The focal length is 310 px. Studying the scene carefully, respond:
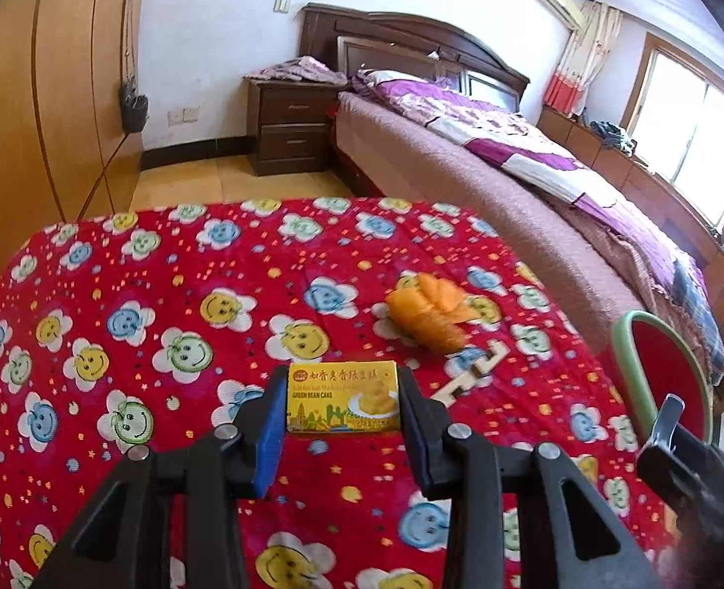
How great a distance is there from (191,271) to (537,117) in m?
3.525

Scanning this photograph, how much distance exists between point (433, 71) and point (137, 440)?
2237 millimetres

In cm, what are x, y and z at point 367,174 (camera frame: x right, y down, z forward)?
(2.9, -52.5, 127.4)

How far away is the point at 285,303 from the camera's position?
0.205 m

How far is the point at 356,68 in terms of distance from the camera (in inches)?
54.85

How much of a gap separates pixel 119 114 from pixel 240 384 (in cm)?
133.0

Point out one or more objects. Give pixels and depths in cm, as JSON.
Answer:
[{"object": "yellow cake box", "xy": [342, 397], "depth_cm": 10.4}, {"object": "red flowered table", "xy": [100, 275], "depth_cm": 18.0}]

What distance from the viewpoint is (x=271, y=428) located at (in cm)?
8.2

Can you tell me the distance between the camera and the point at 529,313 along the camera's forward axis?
0.248 m

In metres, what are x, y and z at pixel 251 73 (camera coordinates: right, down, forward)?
(-0.584, -1.204, 1.264)

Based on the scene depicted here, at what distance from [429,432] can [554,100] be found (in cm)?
356.0

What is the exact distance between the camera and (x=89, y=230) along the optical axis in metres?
0.209

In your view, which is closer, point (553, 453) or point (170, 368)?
point (553, 453)

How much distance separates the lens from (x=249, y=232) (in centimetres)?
24.9

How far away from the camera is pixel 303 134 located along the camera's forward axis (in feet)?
4.570

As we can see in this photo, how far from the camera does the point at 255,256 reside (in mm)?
230

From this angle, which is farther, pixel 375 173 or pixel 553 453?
pixel 375 173

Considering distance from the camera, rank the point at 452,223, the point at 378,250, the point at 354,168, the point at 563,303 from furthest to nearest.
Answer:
the point at 354,168 → the point at 563,303 → the point at 452,223 → the point at 378,250
